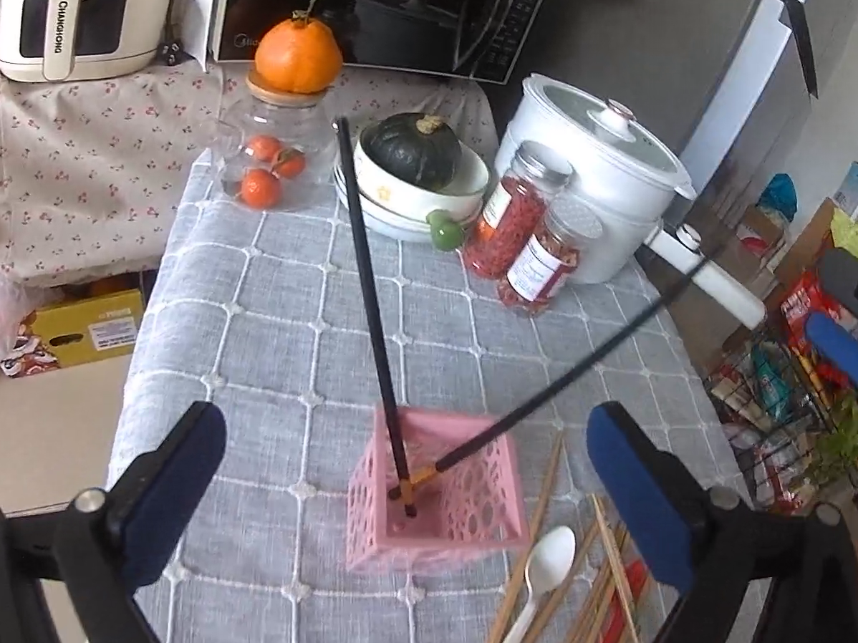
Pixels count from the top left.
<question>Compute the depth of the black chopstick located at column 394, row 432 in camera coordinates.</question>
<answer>roughly 216 mm</answer>
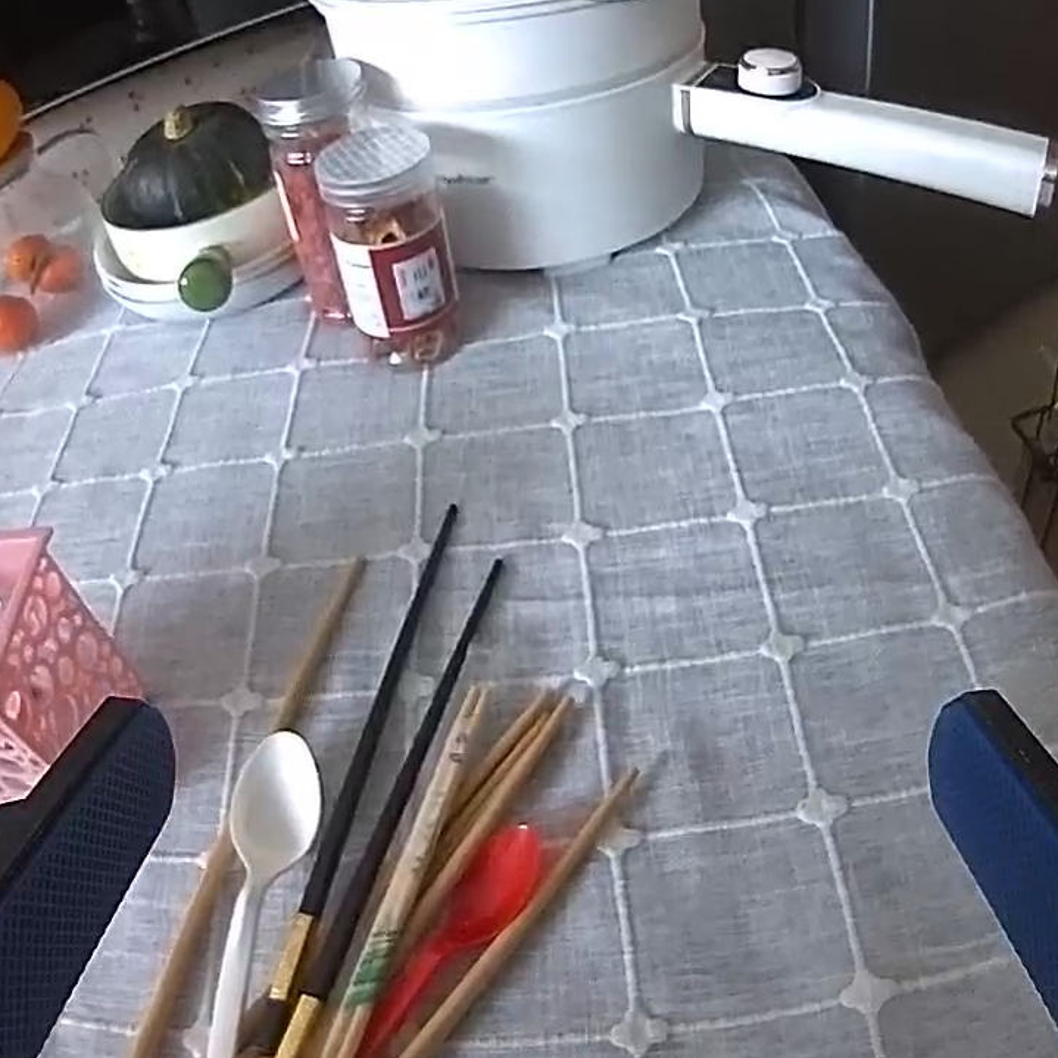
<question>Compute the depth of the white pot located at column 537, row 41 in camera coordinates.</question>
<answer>roughly 416 mm</answer>
